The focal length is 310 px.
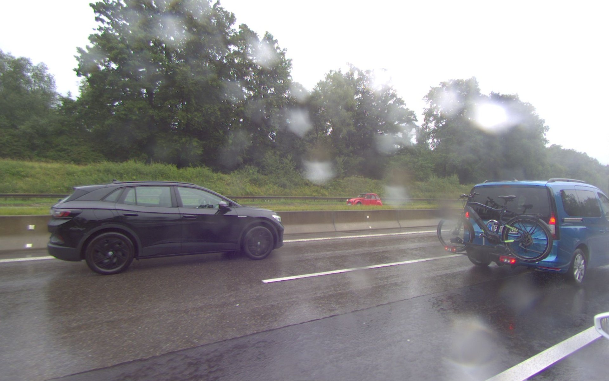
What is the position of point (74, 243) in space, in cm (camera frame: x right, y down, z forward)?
(-386, 80, 519)

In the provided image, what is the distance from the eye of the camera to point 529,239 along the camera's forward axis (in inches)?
187

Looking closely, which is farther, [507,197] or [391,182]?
[391,182]

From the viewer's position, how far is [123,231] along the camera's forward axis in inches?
216

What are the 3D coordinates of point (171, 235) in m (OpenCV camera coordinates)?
(-2.54, 0.77, 5.86)

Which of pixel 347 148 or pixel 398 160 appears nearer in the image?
pixel 347 148

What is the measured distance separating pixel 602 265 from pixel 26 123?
46.7 meters

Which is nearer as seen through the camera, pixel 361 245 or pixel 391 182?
pixel 361 245

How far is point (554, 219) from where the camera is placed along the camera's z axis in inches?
192

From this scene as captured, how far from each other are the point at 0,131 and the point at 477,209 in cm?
4589

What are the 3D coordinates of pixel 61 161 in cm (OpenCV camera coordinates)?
(-2364, -287, 3005)

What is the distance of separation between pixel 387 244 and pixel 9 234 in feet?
38.9

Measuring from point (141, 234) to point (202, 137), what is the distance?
40396mm

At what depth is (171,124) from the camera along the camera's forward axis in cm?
4512

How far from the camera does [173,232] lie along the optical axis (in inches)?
232

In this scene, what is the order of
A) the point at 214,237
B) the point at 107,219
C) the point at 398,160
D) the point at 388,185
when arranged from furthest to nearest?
the point at 398,160, the point at 388,185, the point at 214,237, the point at 107,219

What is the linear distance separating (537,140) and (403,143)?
42004 millimetres

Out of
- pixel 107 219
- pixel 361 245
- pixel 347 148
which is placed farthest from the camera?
pixel 347 148

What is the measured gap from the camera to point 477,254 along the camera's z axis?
16.5 feet

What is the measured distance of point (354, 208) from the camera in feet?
41.2

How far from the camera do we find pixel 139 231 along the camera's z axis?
560cm

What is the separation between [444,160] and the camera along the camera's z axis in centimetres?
7436

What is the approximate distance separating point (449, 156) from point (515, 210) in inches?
2778
